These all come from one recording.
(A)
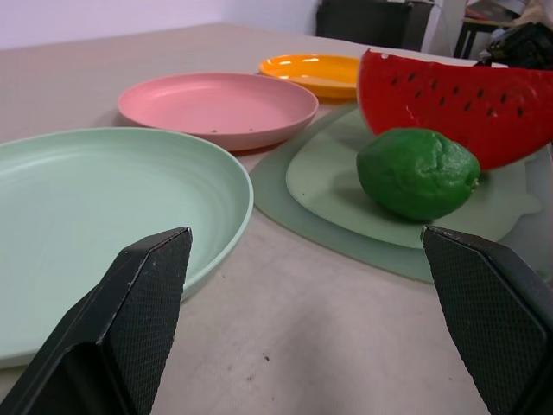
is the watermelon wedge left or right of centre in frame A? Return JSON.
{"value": "right"}
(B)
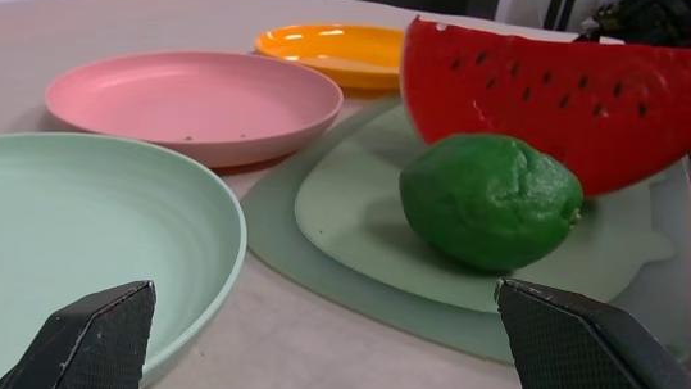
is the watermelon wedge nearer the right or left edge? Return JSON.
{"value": "right"}
